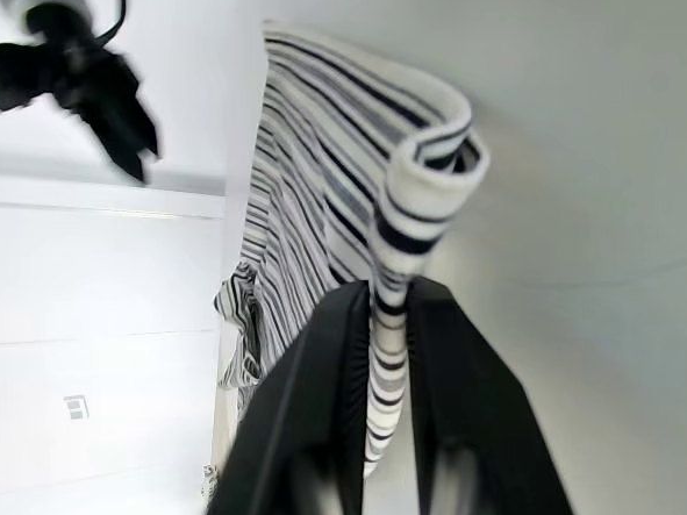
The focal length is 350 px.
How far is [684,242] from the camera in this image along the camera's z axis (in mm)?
61

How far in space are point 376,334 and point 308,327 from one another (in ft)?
0.07

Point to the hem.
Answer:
(427, 174)

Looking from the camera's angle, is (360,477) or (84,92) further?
(84,92)

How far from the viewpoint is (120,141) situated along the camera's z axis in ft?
1.07

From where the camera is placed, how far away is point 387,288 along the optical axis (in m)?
0.08

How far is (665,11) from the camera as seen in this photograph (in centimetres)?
6.5

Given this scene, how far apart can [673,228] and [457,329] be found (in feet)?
0.14

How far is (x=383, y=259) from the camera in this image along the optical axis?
0.260 ft

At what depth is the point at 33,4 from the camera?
11.76 inches

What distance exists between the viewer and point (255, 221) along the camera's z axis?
0.29 metres

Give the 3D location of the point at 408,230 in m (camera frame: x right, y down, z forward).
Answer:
(0.015, -0.006, 0.078)

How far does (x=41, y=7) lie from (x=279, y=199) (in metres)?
0.27

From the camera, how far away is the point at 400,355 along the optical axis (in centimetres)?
8.7

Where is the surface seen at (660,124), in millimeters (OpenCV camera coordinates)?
(60, -25, 65)
